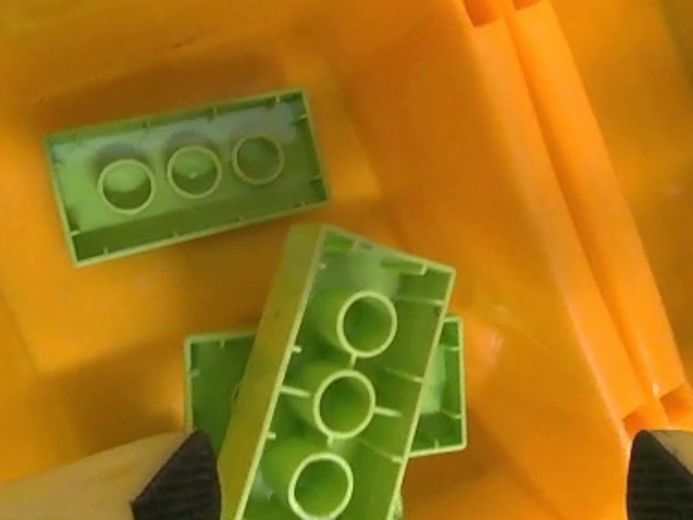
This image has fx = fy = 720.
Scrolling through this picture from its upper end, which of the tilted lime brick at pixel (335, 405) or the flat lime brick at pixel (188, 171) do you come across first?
The flat lime brick.
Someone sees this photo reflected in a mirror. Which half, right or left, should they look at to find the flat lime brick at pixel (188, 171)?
Right.
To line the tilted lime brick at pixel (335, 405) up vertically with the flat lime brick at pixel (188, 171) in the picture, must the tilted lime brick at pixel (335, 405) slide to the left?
Yes.
